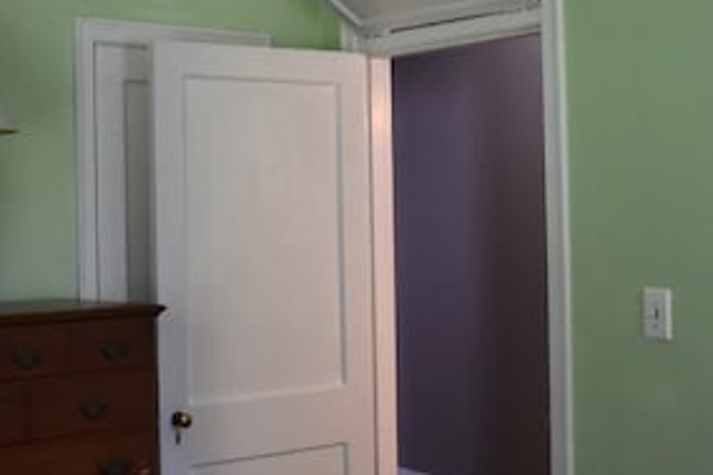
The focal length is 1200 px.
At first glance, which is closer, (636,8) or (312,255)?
(636,8)

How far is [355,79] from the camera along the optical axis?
3805 mm

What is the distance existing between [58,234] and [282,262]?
0.67m

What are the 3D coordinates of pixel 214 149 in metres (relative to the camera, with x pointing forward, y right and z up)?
(3.52, -0.42, 0.26)

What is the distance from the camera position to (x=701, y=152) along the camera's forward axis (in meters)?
2.97

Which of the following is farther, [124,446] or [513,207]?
[513,207]

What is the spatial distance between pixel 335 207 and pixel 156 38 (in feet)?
2.48

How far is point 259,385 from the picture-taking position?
143 inches

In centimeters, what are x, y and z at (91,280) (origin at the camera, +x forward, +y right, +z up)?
(352, -78, -13)

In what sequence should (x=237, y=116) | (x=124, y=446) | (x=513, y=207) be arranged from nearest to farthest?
1. (x=124, y=446)
2. (x=237, y=116)
3. (x=513, y=207)

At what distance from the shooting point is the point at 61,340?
2.89 metres

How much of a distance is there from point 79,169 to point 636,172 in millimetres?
1588

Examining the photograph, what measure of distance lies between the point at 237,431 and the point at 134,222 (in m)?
0.70

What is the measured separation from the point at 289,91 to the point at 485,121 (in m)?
1.90

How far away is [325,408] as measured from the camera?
3.75 m

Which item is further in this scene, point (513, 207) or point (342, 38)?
point (513, 207)

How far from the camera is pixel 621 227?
315 cm

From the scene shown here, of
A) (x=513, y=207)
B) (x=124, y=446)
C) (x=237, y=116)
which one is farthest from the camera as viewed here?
(x=513, y=207)

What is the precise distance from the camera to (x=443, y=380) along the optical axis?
18.5 feet

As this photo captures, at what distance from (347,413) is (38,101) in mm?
1353

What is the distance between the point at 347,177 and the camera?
3.78 m

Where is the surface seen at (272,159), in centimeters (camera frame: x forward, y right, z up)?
(363, -26, 24)

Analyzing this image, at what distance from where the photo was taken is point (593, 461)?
324 cm
